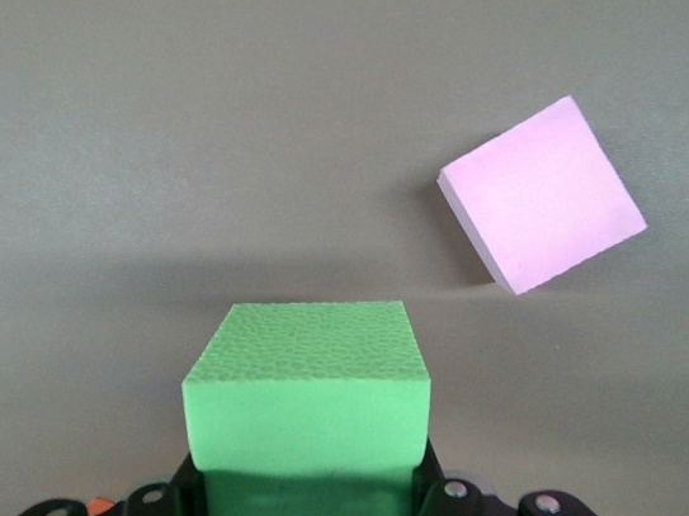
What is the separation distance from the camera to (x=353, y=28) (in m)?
0.26

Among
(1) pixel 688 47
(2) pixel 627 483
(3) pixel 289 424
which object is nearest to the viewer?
(3) pixel 289 424

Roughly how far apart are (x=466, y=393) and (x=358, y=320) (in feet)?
0.48

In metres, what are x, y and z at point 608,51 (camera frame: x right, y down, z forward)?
(0.132, -0.103, 0.243)

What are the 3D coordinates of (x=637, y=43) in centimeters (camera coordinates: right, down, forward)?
(14.5, -10.6, 24.1)

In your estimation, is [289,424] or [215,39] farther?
[215,39]

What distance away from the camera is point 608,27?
24.2 centimetres

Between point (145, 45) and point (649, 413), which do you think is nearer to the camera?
point (649, 413)

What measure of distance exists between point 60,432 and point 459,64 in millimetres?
320

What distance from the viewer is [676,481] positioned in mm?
256

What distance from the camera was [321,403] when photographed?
0.361 ft

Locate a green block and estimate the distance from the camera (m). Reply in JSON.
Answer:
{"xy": [306, 394], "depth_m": 0.110}

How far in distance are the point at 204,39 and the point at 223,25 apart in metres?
0.01

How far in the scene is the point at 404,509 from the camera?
11.8cm

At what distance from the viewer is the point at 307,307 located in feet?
0.52

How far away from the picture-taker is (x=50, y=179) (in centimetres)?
29.0

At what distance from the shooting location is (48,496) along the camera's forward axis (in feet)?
1.01

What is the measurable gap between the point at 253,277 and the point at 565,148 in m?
0.17
